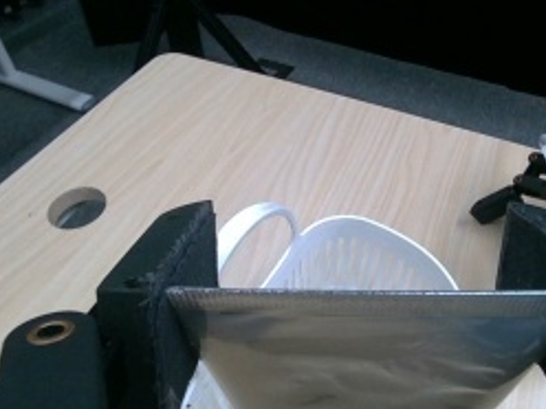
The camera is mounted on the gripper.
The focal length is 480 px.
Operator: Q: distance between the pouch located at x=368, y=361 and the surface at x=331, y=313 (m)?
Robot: 0.012 m
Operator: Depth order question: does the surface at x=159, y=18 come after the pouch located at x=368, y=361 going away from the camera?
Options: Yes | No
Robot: Yes
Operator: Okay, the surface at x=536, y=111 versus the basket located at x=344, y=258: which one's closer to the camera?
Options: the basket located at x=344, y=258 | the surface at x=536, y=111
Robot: the basket located at x=344, y=258
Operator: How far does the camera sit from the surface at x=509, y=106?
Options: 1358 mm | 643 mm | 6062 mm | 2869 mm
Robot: 1358 mm
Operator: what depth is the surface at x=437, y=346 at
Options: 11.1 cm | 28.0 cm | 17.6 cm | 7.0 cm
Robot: 7.0 cm
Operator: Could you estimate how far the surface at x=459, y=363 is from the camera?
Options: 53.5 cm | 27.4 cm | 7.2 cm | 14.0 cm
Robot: 7.2 cm
